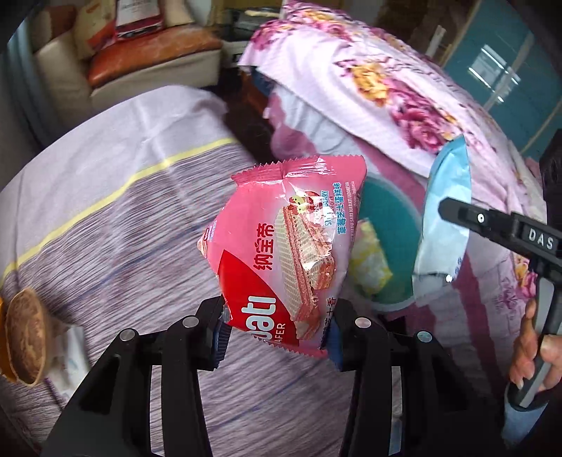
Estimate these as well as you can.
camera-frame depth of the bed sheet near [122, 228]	17.4 cm
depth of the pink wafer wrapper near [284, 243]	8.9 cm
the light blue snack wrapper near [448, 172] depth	12.6 cm
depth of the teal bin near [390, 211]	37.8 cm
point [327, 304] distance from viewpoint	8.4 cm
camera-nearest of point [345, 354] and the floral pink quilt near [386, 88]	Point [345, 354]
